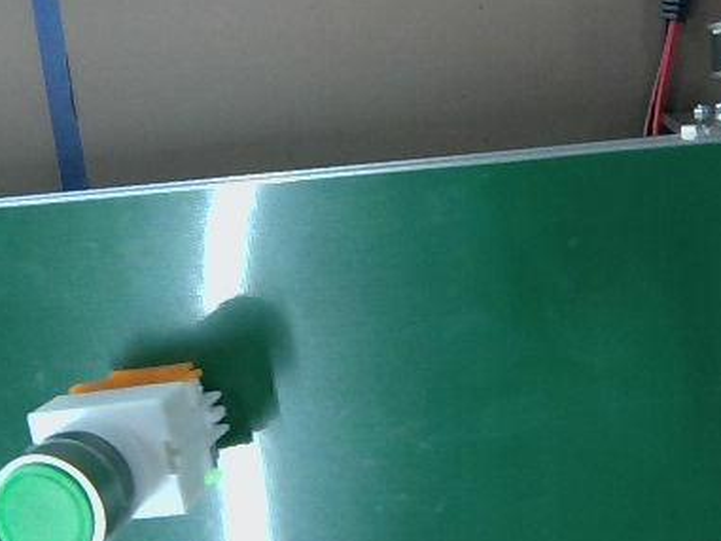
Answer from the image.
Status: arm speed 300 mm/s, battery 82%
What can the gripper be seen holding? Nothing; no gripper is visible
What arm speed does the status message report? 300 mm/s
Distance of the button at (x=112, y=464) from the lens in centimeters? 21.6 cm.
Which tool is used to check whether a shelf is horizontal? A spirit level
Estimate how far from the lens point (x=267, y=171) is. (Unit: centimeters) 30.1 cm.
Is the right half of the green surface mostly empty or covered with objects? Mostly empty
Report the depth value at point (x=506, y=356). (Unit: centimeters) 22.6 cm.
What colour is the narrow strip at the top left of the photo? Blue
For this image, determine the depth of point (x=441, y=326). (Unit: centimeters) 22.8 cm.
